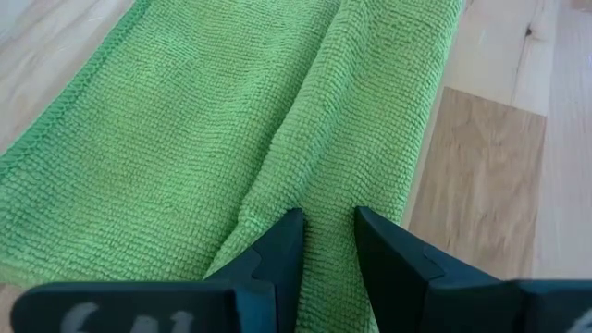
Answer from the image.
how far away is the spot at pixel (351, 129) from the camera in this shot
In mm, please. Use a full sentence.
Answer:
Seen from the camera, the spot at pixel (351, 129) lies at a depth of 120 millimetres.
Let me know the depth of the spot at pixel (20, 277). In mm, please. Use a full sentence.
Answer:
Seen from the camera, the spot at pixel (20, 277) lies at a depth of 101 millimetres.
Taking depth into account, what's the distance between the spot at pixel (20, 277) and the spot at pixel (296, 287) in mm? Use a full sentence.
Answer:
The spot at pixel (296, 287) lies at a distance from the spot at pixel (20, 277) of about 95 millimetres.
